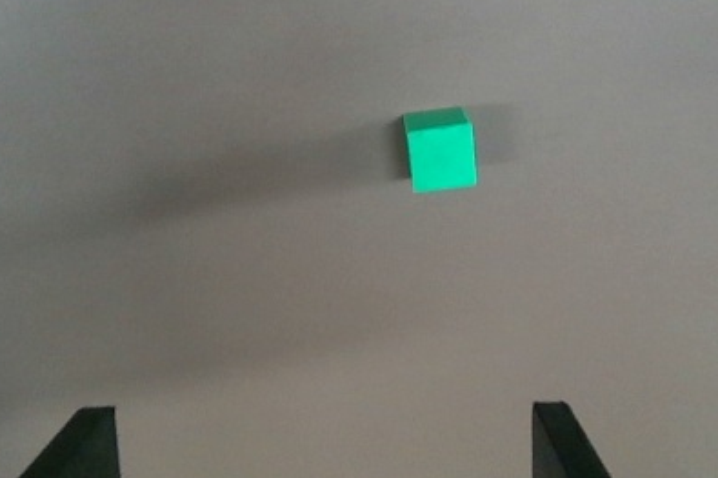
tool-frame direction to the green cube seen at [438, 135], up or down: up
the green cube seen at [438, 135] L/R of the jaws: right
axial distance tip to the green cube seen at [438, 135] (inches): 9
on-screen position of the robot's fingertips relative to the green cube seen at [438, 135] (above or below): below
